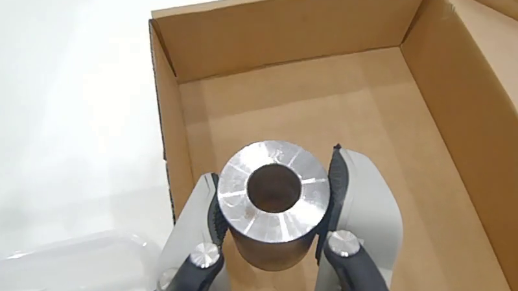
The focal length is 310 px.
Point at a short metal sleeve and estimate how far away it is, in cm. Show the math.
Location: (304, 199)
Opposite edges: (228, 225), (328, 179)
Size in pixels = sqrt((328 - 228)**2 + (225 - 179)**2) = 110 px
Real size ~ 3.8 cm
Distance from the camera = focal length * real size / size in pixels = 310 * 3.8 / 110 = 10.7 cm
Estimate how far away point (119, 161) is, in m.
0.23
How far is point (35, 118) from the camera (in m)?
0.24
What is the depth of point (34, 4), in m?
0.28
